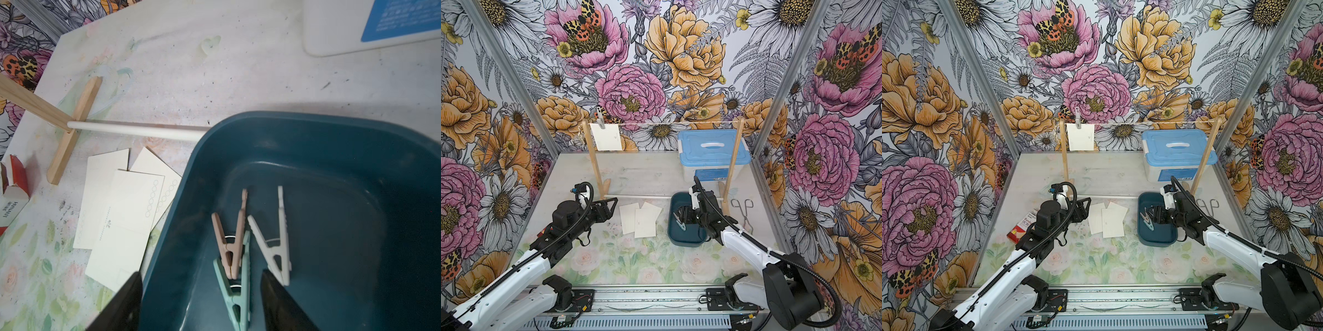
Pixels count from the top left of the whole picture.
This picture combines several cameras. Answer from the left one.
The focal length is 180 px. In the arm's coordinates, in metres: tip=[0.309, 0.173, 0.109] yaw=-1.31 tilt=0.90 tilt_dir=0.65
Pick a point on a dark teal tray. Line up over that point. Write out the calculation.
Dark teal tray: at (312, 129)
Spot straight below the gripper: (244, 263)
Gap right in the picture ≈ 0.068 m
Gap up in the picture ≈ 0.089 m
Picture right, in the arm's axes = (cos(yaw), sin(yaw)) = (cos(-1.31), sin(-1.31)) = (0.258, -0.966)
Picture up, in the arm's axes = (-sin(yaw), cos(yaw)) = (0.966, 0.258)
Move = gap right * picture right + gap up * picture up = 0.068 * (0.258, -0.966) + 0.089 * (0.966, 0.258) = (0.104, -0.043) m
Goal = tip + move = (0.309, 0.173) + (0.104, -0.043) = (0.413, 0.130) m
Length of the move = sqrt(0.104^2 + (-0.043)^2) = 0.113 m
Lined up before the move (within 0.02 m)? 0.113 >= 0.02, so no
